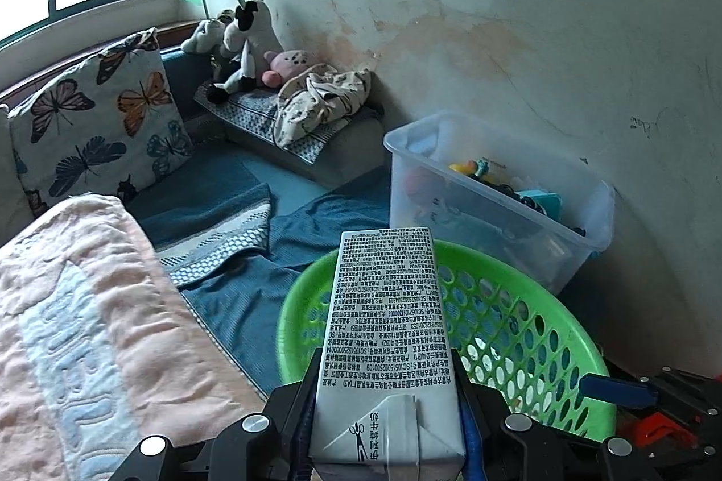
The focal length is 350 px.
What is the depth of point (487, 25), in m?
0.634
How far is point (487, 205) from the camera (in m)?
0.564
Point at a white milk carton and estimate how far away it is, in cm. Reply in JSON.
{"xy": [384, 338], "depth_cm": 10.9}
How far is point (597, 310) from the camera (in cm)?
81.1
